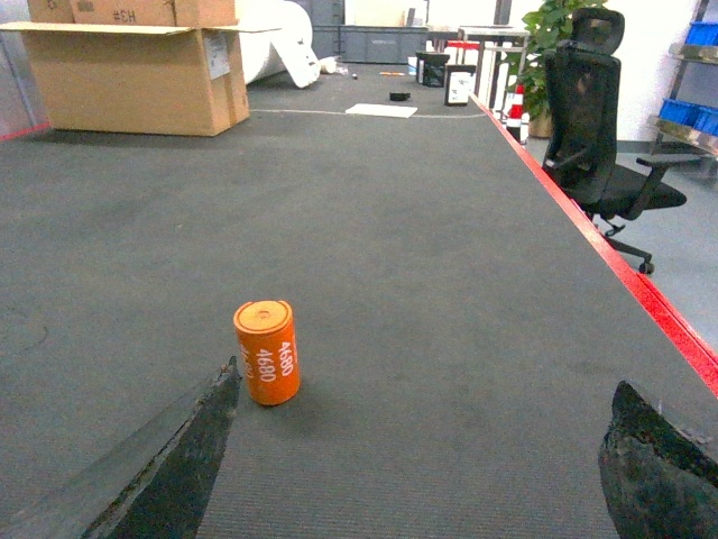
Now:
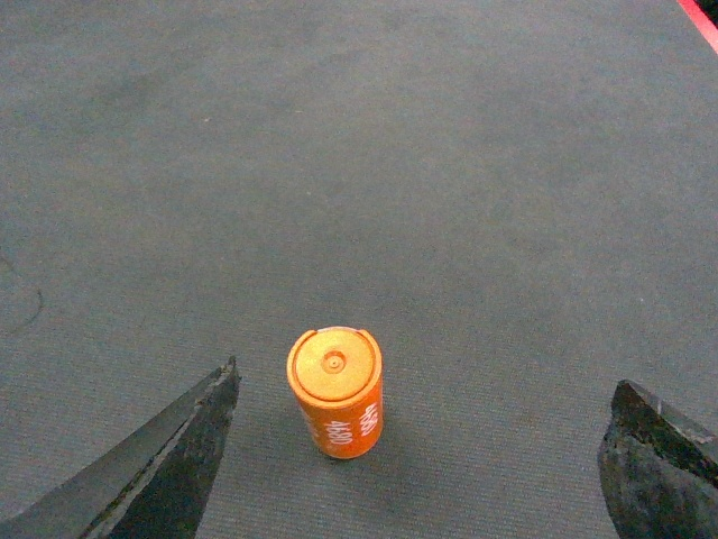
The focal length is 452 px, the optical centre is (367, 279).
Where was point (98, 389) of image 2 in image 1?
[92, 377]
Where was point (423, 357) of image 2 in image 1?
[330, 349]
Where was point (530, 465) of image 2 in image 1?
[397, 400]
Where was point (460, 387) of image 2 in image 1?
[354, 363]
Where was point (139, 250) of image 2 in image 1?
[125, 301]
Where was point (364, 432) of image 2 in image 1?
[283, 371]
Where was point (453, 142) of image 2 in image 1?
[361, 235]
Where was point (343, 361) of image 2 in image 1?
[268, 314]
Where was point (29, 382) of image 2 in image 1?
[39, 376]
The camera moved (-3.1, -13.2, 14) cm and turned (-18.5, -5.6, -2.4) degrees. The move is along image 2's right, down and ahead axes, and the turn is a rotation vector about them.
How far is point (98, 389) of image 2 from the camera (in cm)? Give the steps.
Same point in image 1: (92, 377)
Lens distortion: small
With the camera's turn undone = (92, 377) rotated by (18.5, 5.6, 2.4) degrees = (152, 218)
Shift in y = 218 - 389 = -171 px
Pixels from centre = 218 - 279 = -61 px
Depth = (focal length * move down - pixels from centre * move ahead) / shift = (452 * (-13.2) - (-61) * 14) / (-171) = (-5966.4 - (-854)) / (-171) = -5112.4 / (-171) = 29.9 cm
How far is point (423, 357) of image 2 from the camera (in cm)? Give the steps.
Same point in image 1: (330, 349)
Lens distortion: small
With the camera's turn undone = (330, 349) rotated by (18.5, 5.6, 2.4) degrees = (375, 201)
Shift in y = 201 - 357 = -156 px
Pixels from centre = 201 - 279 = -78 px
Depth = (focal length * move down - pixels from centre * move ahead) / shift = (452 * (-13.2) - (-78) * 14) / (-156) = (-5966.4 - (-1092)) / (-156) = -4874.4 / (-156) = 31.2 cm
